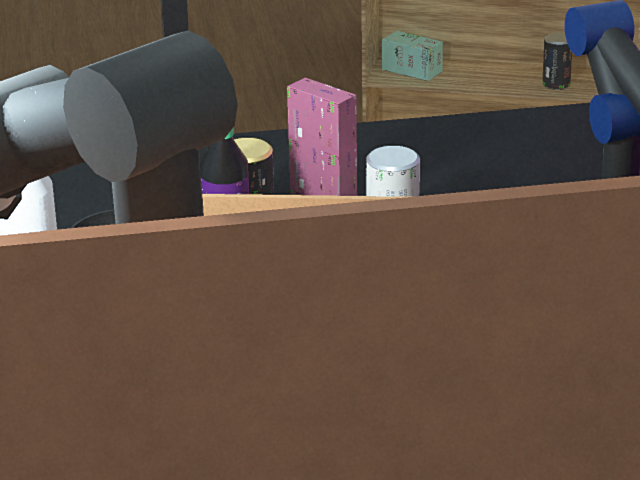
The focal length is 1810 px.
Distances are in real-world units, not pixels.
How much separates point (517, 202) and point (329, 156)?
3.189 feet

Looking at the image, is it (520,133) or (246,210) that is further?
(520,133)

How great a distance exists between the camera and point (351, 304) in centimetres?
159.6

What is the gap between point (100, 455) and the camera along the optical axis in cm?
163.0

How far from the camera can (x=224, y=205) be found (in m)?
2.385

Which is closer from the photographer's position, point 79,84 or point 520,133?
point 79,84

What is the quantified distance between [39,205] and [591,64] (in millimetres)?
785

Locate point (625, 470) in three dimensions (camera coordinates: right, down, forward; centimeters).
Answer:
(29.3, 22.1, 173.5)

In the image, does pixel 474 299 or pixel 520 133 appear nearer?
pixel 474 299

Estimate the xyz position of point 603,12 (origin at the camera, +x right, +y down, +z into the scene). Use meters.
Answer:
(0.381, -0.306, 2.432)

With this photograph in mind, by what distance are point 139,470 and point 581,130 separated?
4.430 ft

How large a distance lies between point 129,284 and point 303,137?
1025 millimetres

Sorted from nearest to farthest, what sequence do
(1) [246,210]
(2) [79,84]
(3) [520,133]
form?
1. (2) [79,84]
2. (1) [246,210]
3. (3) [520,133]

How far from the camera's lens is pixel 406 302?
160.4 cm

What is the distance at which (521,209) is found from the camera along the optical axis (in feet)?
5.173

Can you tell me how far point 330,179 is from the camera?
100.19 inches

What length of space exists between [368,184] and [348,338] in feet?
2.971

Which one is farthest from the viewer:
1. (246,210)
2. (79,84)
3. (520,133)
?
(520,133)

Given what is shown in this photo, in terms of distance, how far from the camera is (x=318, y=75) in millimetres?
5130

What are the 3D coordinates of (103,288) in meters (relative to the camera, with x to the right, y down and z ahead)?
(-0.185, 0.041, 1.548)

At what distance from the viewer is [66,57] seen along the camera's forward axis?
5.277 meters

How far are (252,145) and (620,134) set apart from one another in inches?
20.10

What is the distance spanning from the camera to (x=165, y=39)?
164.4 cm
